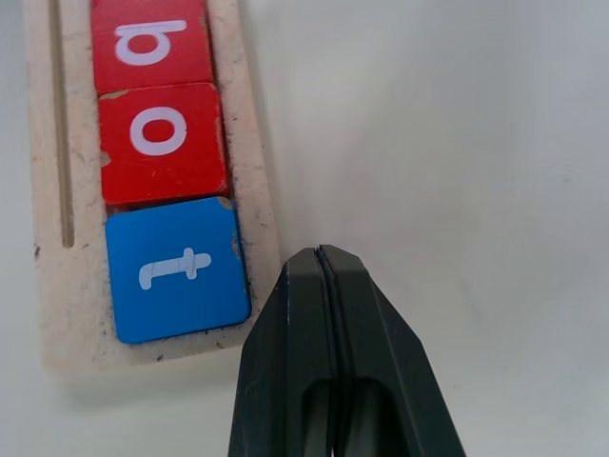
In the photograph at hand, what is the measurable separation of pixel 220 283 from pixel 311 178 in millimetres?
44

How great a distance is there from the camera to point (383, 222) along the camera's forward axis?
111mm

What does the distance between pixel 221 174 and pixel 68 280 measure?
44 millimetres

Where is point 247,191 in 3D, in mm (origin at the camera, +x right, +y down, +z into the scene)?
(-13, -10, 100)

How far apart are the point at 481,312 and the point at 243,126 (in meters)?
0.086

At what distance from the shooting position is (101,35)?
103mm

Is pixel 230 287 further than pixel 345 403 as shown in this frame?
Yes

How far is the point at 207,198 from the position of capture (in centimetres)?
9.4

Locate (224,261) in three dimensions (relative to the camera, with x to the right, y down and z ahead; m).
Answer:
(-0.018, 0.008, 0.089)

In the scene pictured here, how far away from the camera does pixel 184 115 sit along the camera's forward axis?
9.8cm

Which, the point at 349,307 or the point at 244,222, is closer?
the point at 349,307

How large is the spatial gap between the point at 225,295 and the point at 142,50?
71 millimetres

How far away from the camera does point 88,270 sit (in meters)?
0.090

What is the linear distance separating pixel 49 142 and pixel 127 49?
0.106 ft

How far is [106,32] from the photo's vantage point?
10.3 centimetres

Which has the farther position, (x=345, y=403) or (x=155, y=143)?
(x=155, y=143)

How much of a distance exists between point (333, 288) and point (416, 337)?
1.8cm

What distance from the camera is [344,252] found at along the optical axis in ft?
0.298

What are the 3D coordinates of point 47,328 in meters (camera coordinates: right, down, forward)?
(-0.060, 0.024, 0.089)

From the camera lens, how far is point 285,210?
0.112 meters

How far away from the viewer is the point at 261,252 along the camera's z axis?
0.314ft
